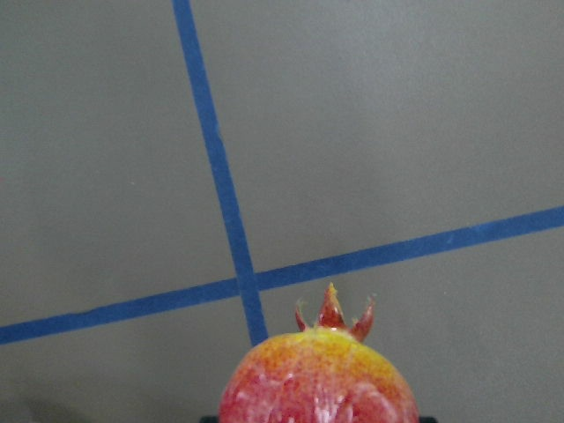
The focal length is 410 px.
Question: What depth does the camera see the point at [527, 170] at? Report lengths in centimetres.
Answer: The depth is 21.0 centimetres.

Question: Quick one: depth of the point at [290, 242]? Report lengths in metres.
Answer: Depth: 0.219 metres.

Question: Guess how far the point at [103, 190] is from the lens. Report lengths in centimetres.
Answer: Depth: 22.9 centimetres.

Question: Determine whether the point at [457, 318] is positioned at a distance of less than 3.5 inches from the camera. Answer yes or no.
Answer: no

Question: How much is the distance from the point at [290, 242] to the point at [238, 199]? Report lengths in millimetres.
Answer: Close to 37 millimetres.

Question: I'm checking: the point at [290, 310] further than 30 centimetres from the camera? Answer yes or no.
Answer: no

